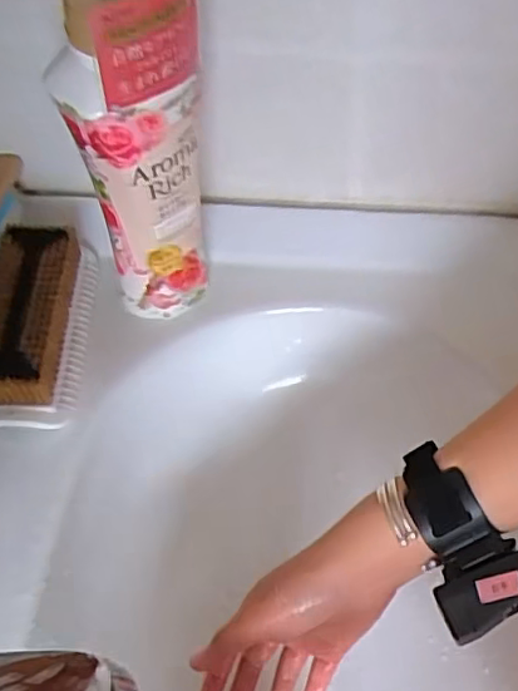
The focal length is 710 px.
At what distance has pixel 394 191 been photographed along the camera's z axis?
0.547 metres

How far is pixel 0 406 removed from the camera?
47.1cm

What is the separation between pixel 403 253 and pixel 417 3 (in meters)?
0.176

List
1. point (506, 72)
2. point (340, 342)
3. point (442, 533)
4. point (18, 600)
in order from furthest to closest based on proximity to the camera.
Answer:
point (340, 342)
point (506, 72)
point (18, 600)
point (442, 533)

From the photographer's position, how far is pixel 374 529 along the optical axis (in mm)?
379

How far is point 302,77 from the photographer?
488 mm

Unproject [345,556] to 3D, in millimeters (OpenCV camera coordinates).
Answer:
(48, 117, 379)

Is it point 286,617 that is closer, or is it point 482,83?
point 286,617

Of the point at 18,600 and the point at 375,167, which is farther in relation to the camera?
the point at 375,167

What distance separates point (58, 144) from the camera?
564 mm

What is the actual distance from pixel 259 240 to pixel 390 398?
0.162 metres

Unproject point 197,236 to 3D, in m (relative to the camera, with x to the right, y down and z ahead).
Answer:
(-0.039, -0.072, 0.496)

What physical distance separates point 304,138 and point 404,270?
0.401 feet

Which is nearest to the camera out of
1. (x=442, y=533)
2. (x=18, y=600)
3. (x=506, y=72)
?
(x=442, y=533)

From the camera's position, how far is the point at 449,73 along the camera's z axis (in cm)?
46.8

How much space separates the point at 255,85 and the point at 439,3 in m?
0.129

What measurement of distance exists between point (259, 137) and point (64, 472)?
271 mm

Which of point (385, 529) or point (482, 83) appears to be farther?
point (482, 83)

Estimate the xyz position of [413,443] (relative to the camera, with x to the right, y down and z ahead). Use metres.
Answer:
(0.120, 0.076, 0.531)

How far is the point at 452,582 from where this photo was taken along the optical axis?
36.3 cm

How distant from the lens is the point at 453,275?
534 millimetres

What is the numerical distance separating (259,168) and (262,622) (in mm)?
332

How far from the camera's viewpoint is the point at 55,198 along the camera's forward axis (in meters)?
0.594
